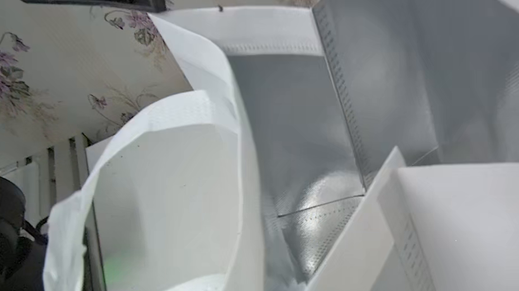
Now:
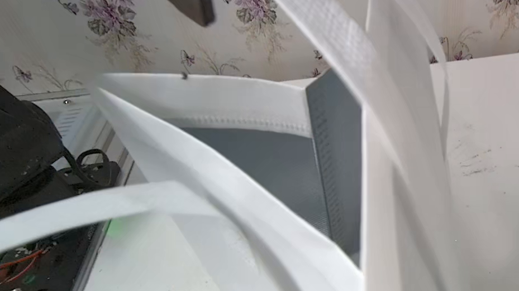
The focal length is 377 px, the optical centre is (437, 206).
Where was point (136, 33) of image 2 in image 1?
[30, 92]
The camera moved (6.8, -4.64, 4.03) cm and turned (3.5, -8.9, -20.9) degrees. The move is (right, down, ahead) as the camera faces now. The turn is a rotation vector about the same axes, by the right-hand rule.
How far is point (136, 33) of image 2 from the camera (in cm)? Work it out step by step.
In image 1: (30, 92)
Lens distortion: small, but non-square pixels can throw off triangulation
Depth by eye ≈ 60.3 cm
